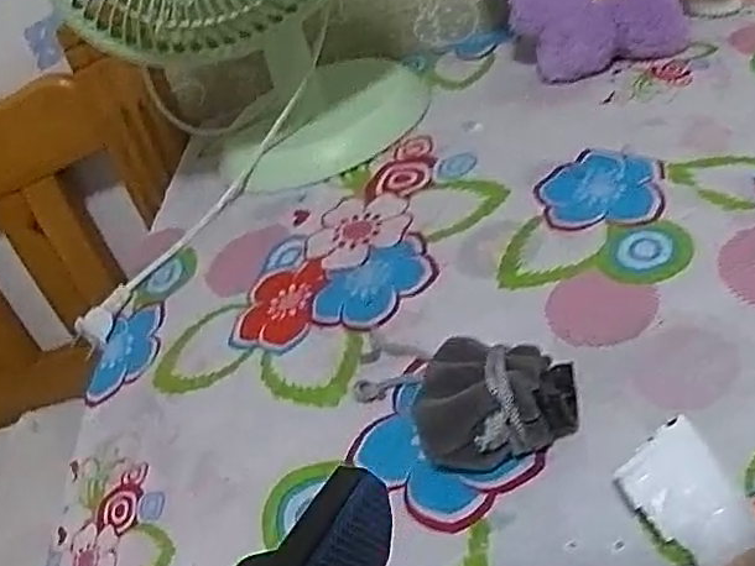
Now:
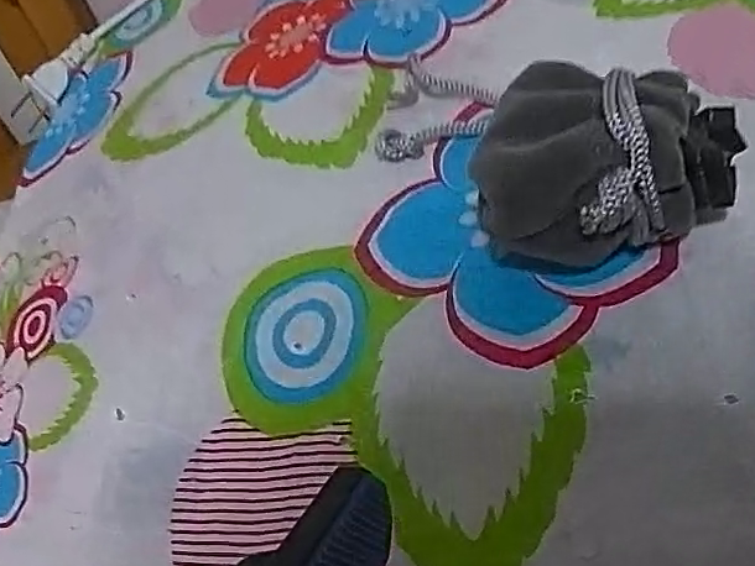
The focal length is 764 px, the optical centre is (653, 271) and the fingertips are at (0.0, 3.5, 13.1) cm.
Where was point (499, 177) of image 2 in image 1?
[428, 419]
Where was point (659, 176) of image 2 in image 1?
[522, 414]
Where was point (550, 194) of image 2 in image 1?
[458, 428]
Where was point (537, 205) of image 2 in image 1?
[452, 435]
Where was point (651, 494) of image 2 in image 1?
out of view
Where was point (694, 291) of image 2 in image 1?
[554, 480]
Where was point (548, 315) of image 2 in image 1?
[466, 500]
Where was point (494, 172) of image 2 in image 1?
[424, 416]
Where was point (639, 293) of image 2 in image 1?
[520, 484]
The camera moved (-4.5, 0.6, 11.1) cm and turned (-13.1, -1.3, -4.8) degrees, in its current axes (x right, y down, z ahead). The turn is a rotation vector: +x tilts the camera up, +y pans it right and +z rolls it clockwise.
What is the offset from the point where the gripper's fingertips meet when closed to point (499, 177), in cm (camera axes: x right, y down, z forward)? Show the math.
Match in image 1: (428, 419)
Lens distortion: too large to triangulate
Depth by eye ≈ 16.6 cm
Right of the camera = (x − centre x) × depth / focal length = (499 − 653) × 16.6 / 764 = -3.3 cm
Down from the camera = (y − centre y) × depth / focal length = (177 − 271) × 16.6 / 764 = -2.0 cm
From the fingertips = (right, down, depth) − fingertips = (-3.3, -2.0, 16.6) − (0.0, 3.5, 13.1) = (-3.3, -5.5, 3.5) cm
Between the fingers? no
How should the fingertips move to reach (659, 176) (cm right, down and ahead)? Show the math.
Match in image 1: (522, 414)
Lens distortion: small
With the camera's turn undone = (522, 414) rotated by (13.1, 1.3, 4.8) degrees = (538, 227)
Shift in x = 538 − 659 = -121 px
Pixels from centre = 538 − 653 = -115 px
Depth = (focal length × move right − pixels from centre × move ahead) / shift = (764 × (-4.5) − (-115) × 11.1) / (-121) = (-3438 − (-1276.5)) / (-121) = -2161.5 / (-121) = 17.9 cm
Right of the camera = (x − centre x) × depth / focal length = (659 − 653) × 17.9 / 764 = 0.1 cm
Down from the camera = (y − centre y) × depth / focal length = (176 − 271) × 17.9 / 764 = -2.2 cm
From the fingertips = (right, down, depth) − fingertips = (0.1, -2.2, 17.9) − (0.0, 3.5, 13.1) = (0.1, -5.7, 4.8) cm
Between the fingers? no
